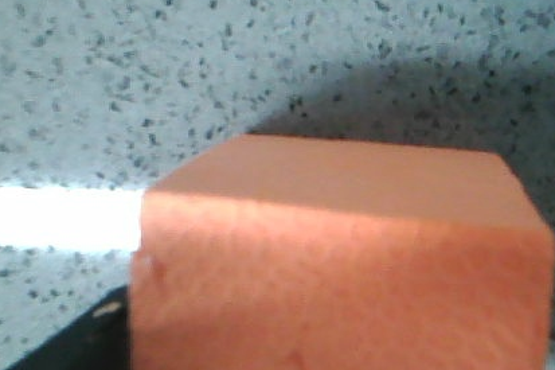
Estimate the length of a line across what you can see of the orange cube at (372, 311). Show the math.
True size ≈ 6.0 cm
Endpoints: (131, 311), (551, 311)
Size in the image = 551 − 131 = 420 px
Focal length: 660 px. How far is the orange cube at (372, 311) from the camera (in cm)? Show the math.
Depth = focal length × true size / size in the image = 660 × 6.0 / 420 = 9.4 cm
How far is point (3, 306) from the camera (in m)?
0.17
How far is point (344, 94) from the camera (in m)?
0.15
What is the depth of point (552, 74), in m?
0.15
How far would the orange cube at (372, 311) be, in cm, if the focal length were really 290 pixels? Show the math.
Depth = focal length × true size / size in the image = 290 × 6.0 / 420 = 4.1 cm
